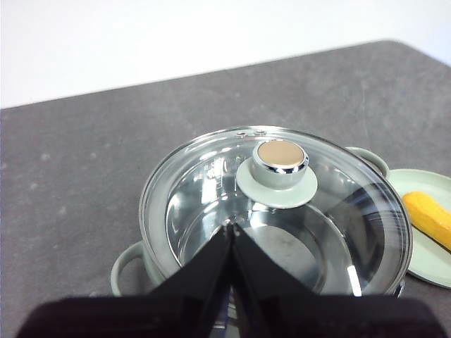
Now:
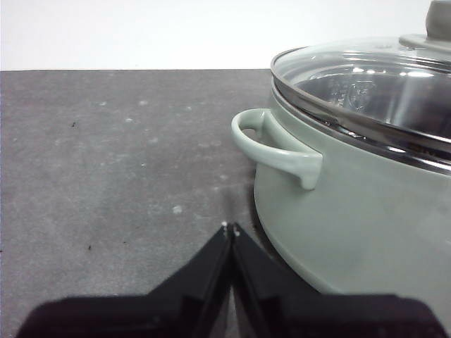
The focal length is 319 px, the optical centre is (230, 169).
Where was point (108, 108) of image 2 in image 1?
[10, 172]
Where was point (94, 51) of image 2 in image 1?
out of view
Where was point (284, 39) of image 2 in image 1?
[181, 47]
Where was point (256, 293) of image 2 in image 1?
on the gripper
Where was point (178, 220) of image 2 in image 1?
hidden
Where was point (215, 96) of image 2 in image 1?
[120, 132]
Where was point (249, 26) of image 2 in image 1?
[143, 41]
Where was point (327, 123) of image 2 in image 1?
hidden
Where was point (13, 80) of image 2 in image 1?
out of view
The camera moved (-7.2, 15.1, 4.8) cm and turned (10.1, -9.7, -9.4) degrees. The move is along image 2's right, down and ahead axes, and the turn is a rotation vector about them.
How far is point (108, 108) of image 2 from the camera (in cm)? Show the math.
Same point in image 1: (10, 172)
Lens distortion: small
With the camera's turn undone = (10, 172) rotated by (-10.1, 9.7, 9.4) degrees = (78, 197)
Parallax in y = 197 - 108 = 89 px
Pixels from centre = 197 - 169 = 28 px
Depth = (focal length * move down - pixels from centre * move ahead) / parallax = (319 * 15.1 - 28 * 4.8) / 89 = (4816.9 - 134.4) / 89 = 4682.5 / 89 = 52.6 cm
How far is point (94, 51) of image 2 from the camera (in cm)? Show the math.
Same point in image 1: out of view, so can't triangulate
Estimated depth ~ 68.2 cm
